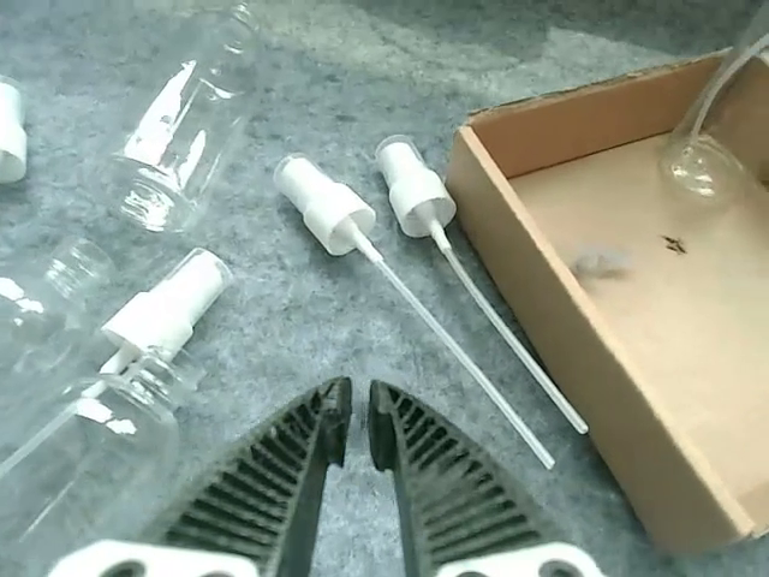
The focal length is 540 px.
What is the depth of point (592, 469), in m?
0.177
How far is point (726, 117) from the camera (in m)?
0.248
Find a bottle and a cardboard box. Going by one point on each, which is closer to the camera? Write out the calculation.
Bottle: at (102, 444), depth ≈ 16.9 cm
Cardboard box: at (655, 349), depth ≈ 20.1 cm
Comparison: 16.9 < 20.1
Closer to the camera: bottle
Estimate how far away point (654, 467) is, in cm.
15.2
